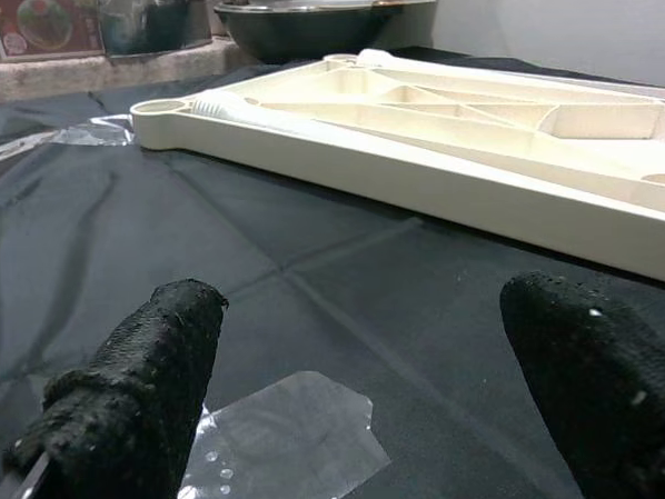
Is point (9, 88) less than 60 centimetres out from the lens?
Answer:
No
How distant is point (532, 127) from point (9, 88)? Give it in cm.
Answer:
Around 93.1 centimetres
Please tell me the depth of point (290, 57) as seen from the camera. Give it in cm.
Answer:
Around 86.5 centimetres
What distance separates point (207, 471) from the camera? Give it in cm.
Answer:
Around 15.5 centimetres
